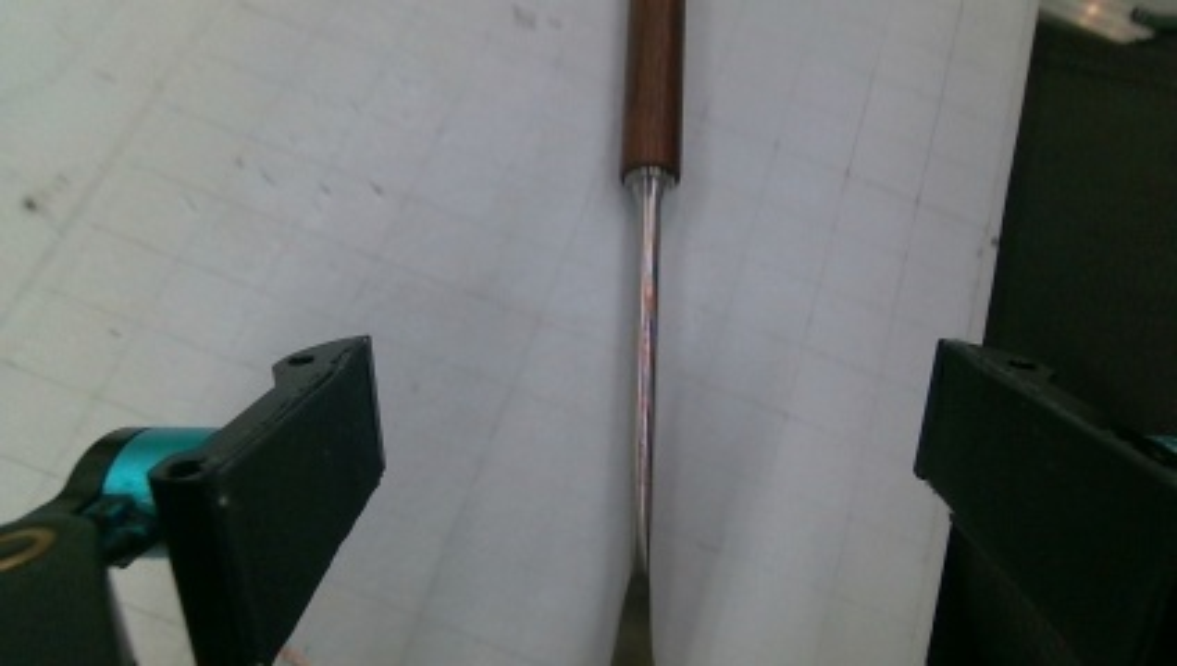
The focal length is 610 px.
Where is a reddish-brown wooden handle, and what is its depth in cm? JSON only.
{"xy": [650, 134], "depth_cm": 16.8}
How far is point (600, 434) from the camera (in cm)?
16.0
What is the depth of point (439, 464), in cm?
15.4
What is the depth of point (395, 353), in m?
0.160
